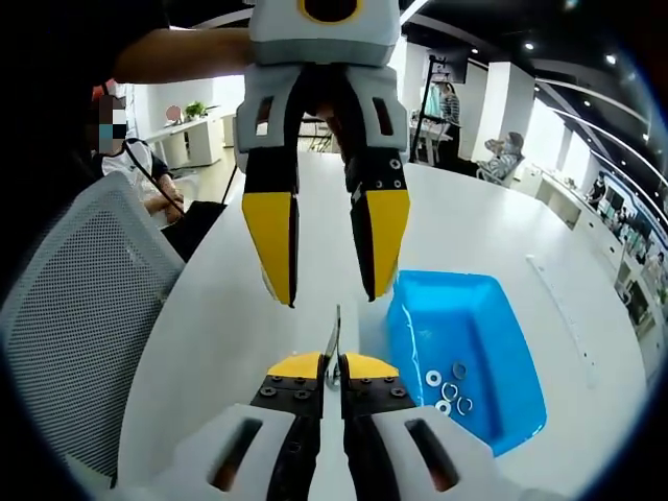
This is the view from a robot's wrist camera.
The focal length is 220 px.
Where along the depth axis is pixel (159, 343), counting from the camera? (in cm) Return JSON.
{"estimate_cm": 15.3}

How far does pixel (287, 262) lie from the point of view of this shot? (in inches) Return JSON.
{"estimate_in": 3.4}

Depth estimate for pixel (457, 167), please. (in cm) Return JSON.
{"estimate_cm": 182.6}

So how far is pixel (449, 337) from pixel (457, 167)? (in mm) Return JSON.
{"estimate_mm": 2190}

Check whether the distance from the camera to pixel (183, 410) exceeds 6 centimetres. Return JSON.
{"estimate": true}

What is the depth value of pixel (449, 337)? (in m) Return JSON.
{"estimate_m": 0.190}

